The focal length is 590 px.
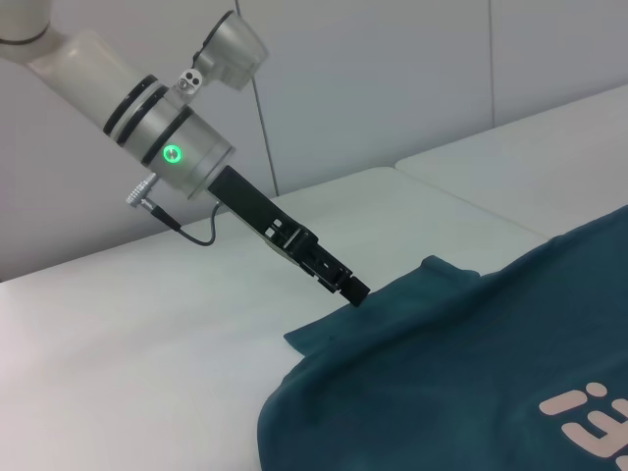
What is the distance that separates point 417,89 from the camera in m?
0.925

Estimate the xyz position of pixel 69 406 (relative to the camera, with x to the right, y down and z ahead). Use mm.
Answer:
(-213, 141, 511)

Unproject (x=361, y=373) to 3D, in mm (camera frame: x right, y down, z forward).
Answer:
(33, 105, 472)

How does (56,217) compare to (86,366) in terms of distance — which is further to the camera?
(56,217)

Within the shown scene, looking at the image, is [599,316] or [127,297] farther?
[127,297]

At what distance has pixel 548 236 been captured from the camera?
2.049ft

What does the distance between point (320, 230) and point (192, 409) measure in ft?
1.056

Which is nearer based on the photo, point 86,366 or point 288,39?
point 86,366

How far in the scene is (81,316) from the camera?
0.653m

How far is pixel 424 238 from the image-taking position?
2.201 feet

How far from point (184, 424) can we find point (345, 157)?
21.66 inches

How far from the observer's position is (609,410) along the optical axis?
0.407 m

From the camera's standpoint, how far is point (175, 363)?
54.1 centimetres

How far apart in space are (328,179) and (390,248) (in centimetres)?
28.6

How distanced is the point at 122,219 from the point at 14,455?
1.354 ft

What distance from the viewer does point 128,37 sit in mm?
737

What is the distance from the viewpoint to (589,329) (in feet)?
1.568

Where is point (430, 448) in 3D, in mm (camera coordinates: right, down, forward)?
(74, 139, 399)

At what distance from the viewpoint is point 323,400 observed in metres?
0.452

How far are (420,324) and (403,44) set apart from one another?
1.707ft

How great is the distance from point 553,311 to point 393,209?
29.1 centimetres
